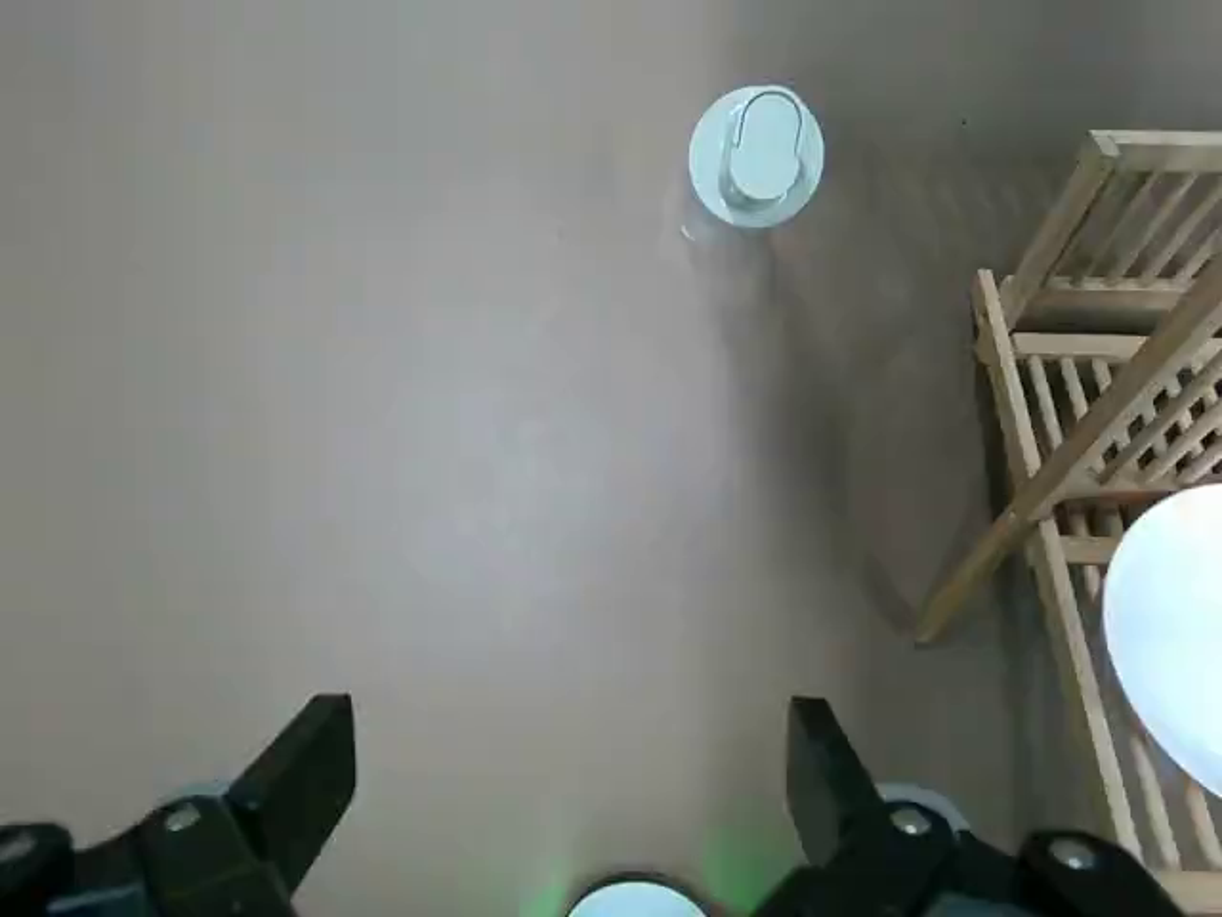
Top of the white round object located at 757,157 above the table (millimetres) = 255
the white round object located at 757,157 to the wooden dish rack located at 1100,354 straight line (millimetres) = 368
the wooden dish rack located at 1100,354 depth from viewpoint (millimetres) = 526
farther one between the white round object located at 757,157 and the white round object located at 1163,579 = white round object located at 1163,579
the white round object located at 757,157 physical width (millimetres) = 59
